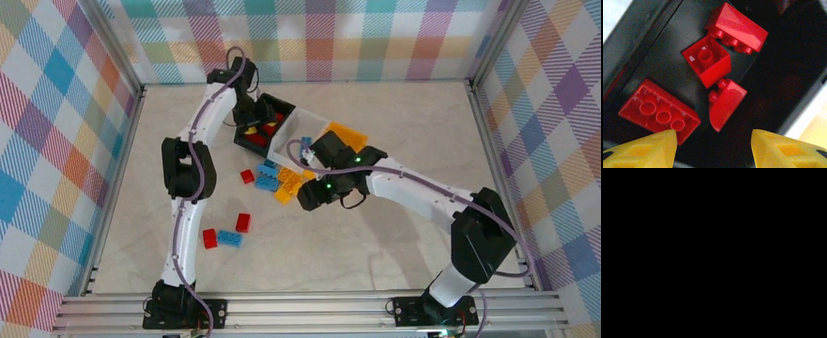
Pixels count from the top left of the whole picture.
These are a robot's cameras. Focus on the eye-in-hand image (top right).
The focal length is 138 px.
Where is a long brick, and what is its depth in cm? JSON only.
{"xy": [659, 110], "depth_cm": 12.1}
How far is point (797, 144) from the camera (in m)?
0.068
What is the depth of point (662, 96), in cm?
11.9
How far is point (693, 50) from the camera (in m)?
0.131
